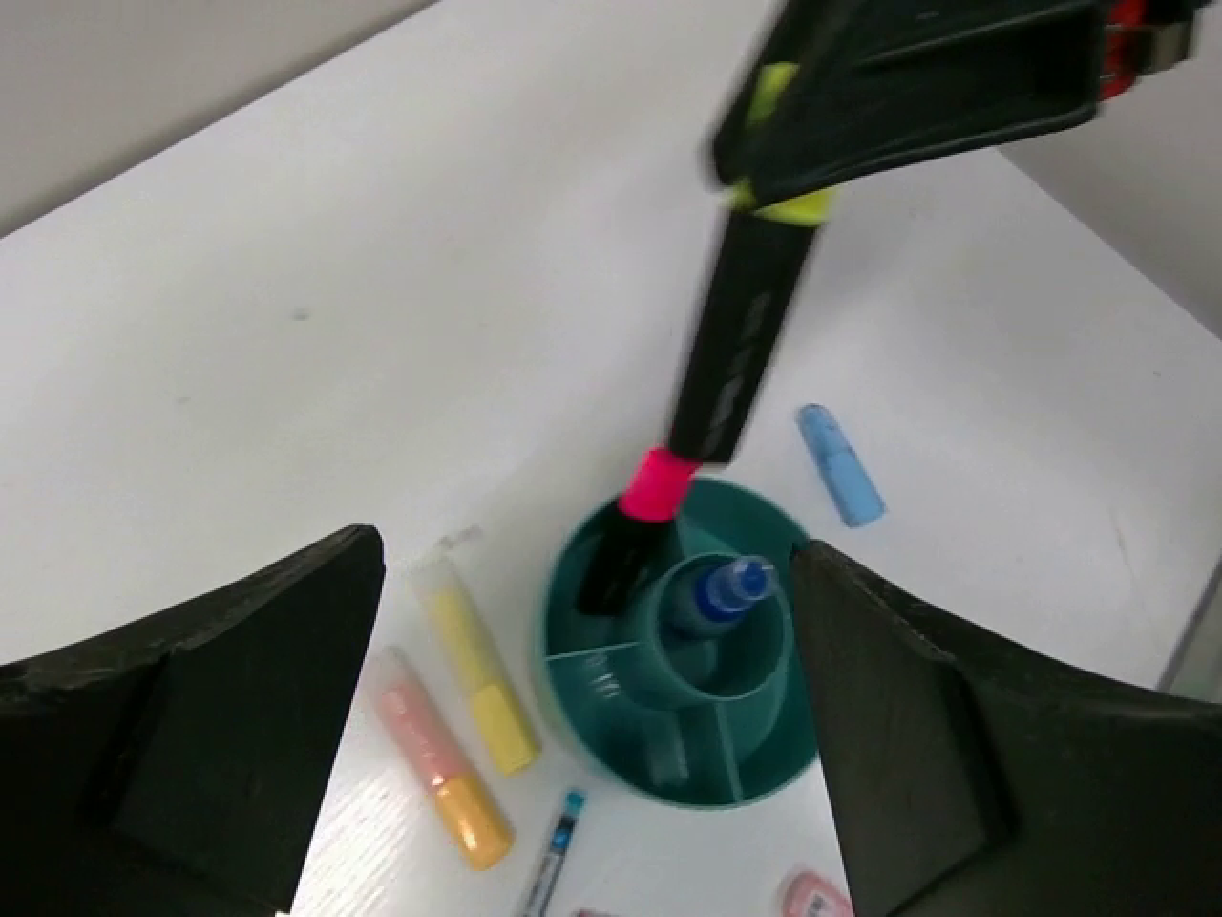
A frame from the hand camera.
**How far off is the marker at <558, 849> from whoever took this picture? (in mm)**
374 millimeters from the camera.

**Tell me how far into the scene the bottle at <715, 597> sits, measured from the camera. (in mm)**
304 millimeters from the camera.

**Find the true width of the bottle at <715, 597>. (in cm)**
Somewhere near 2.9 centimeters.

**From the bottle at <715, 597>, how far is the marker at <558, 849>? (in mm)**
It's about 170 millimeters.

